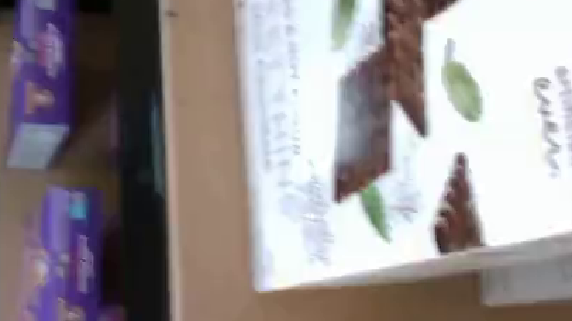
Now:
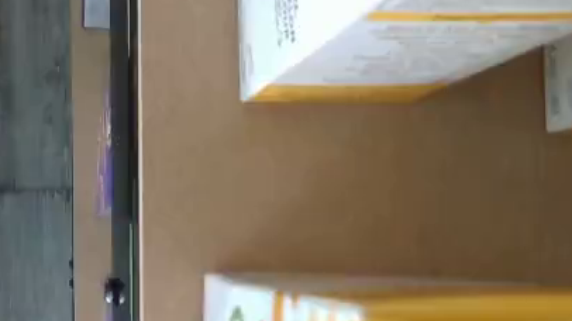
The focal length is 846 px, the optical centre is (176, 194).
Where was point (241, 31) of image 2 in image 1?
[257, 237]
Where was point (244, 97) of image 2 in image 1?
[260, 289]
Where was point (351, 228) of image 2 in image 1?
out of view
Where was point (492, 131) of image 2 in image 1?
[444, 309]
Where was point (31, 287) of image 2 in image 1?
out of view
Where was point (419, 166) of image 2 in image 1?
out of view
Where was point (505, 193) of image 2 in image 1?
out of view
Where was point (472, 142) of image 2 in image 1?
[431, 318]
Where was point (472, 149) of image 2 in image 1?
out of view
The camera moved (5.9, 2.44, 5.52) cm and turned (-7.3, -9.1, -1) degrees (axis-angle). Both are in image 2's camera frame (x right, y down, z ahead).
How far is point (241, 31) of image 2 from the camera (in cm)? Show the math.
In image 1: (257, 237)
Lens distortion: small
Corrected for the turn = (257, 237) rotated by (7.3, 9.1, 1) degrees = (396, 131)
Parallax in x = 396 - 241 = 155 px
Pixels from centre = 396 - 176 = 220 px
Depth = (focal length * move right - pixels from centre * move ahead) / parallax = (846 * 5.9 - 220 * 5.52) / 155 = (4991.4 - 1214.4) / 155 = 3777 / 155 = 24.4 cm
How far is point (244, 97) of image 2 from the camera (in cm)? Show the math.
In image 1: (260, 289)
Lens distortion: small
Corrected for the turn = (260, 289) rotated by (7.3, 9.1, 1) degrees = (397, 184)
Parallax in x = 397 - 244 = 153 px
Pixels from centre = 397 - 176 = 221 px
Depth = (focal length * move right - pixels from centre * move ahead) / parallax = (846 * 5.9 - 221 * 5.52) / 153 = (4991.4 - 1219.92) / 153 = 3771.48 / 153 = 24.7 cm
